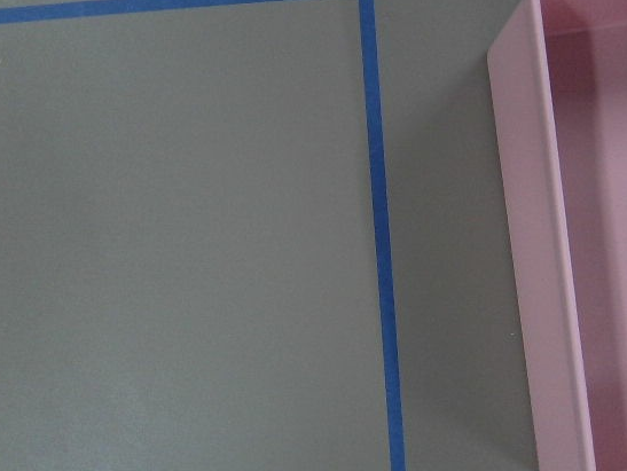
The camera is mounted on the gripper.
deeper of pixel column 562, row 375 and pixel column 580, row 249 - pixel column 580, row 249
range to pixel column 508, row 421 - 14 in
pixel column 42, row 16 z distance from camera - 14 in
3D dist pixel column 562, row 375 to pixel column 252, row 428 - 8 in
